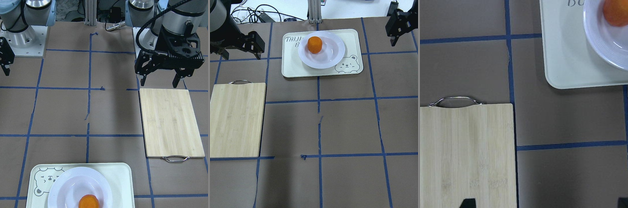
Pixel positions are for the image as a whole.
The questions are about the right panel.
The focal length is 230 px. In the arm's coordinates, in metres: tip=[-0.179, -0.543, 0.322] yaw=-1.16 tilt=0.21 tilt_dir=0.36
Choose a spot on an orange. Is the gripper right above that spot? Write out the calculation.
Orange: at (623, 11)
Where the gripper would land: (533, 163)
Offset right in the picture ≈ 0.174 m
Offset up in the picture ≈ 0.285 m
Picture right, in the arm's axes = (cos(yaw), sin(yaw)) = (cos(-1.16), sin(-1.16)) = (0.399, -0.917)
Picture up, in the arm's axes = (-sin(yaw), cos(yaw)) = (0.917, 0.399)
Move = offset right * picture right + offset up * picture up = 0.174 * (0.399, -0.917) + 0.285 * (0.917, 0.399) = (0.331, -0.046) m
Target = tip + move = (-0.179, -0.543) + (0.331, -0.046) = (0.152, -0.589) m
Distance to move = sqrt(0.331^2 + (-0.046)^2) = 0.334 m
Lined up (within 0.02 m)? 0.334 >= 0.02, so no
